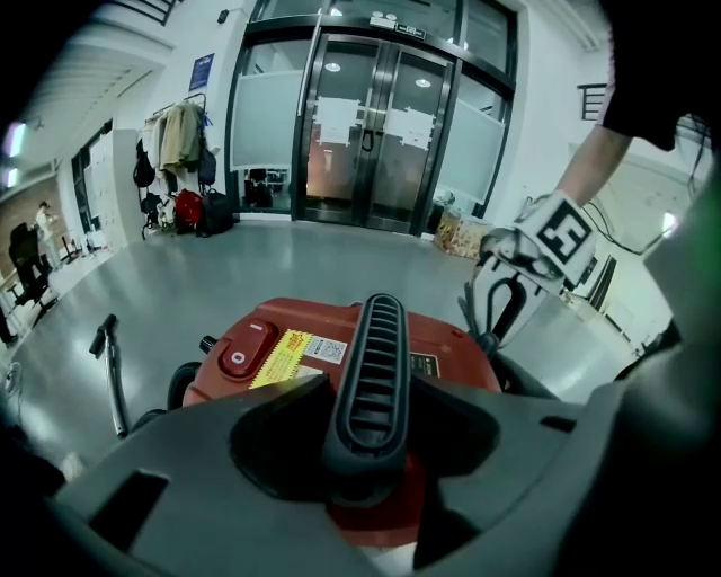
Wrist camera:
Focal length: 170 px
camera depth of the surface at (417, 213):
2.1 meters
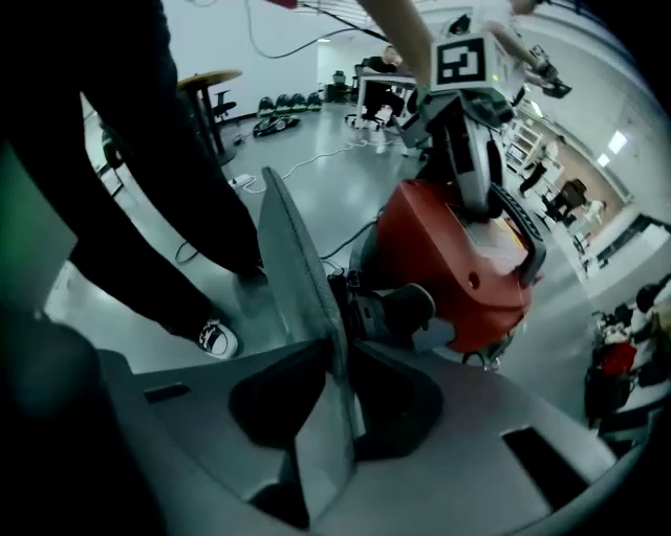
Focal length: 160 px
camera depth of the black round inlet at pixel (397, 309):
0.1 meters
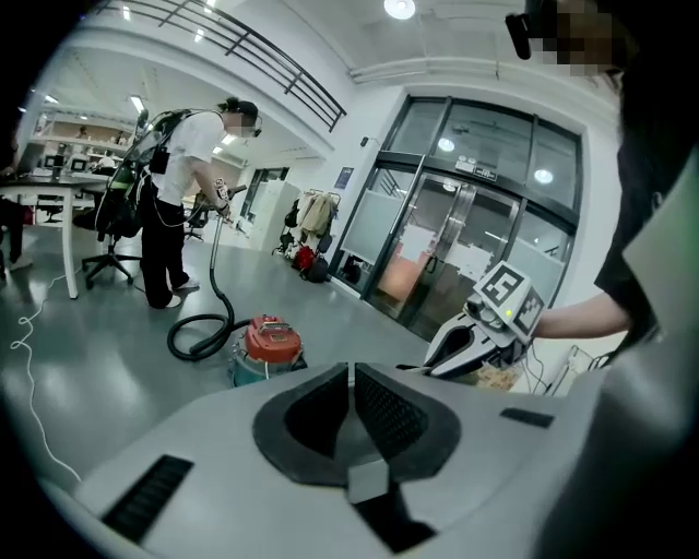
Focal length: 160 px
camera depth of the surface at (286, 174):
4.2 meters
